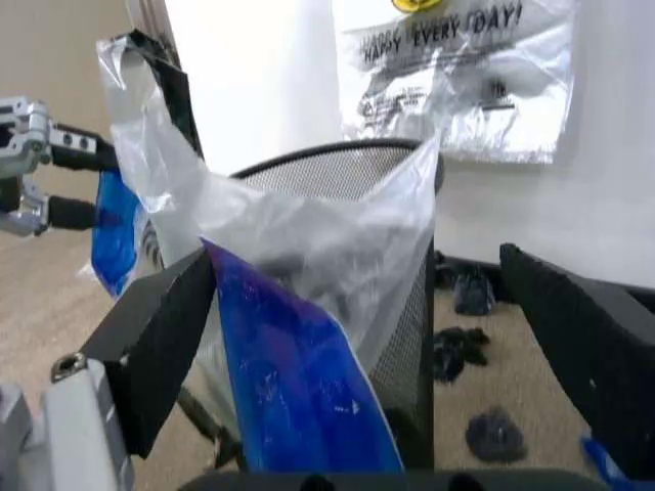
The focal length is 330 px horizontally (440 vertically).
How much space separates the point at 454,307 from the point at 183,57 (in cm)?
87.1

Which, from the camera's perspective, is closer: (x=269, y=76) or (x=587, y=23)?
(x=587, y=23)

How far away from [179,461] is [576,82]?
24.67 inches

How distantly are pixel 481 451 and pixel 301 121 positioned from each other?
1.848 feet

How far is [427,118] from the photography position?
0.459 meters

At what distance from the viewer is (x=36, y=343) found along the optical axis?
2.726ft

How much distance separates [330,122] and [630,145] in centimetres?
46.2

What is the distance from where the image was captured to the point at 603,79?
1.269ft

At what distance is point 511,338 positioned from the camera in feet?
1.602

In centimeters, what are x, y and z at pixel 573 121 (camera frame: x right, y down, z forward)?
(31.4, -12.0, 41.6)

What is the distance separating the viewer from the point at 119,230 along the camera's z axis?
1.057 feet

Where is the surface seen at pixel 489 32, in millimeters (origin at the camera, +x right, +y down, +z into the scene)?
(194, -190, 388)

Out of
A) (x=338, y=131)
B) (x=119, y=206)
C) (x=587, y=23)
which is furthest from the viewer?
(x=338, y=131)

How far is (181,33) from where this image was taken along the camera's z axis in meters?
0.919

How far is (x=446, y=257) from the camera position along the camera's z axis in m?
0.594

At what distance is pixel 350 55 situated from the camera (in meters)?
0.530

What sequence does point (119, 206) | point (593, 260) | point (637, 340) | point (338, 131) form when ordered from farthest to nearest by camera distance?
1. point (338, 131)
2. point (593, 260)
3. point (119, 206)
4. point (637, 340)

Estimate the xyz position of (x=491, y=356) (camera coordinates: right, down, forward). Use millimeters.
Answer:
(240, 117, 474)

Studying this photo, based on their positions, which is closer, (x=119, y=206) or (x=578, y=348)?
(x=578, y=348)

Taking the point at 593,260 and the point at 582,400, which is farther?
the point at 593,260

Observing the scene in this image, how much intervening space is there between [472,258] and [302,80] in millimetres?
421

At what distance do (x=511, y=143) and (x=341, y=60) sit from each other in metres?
0.282

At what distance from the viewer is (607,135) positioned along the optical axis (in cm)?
40.0
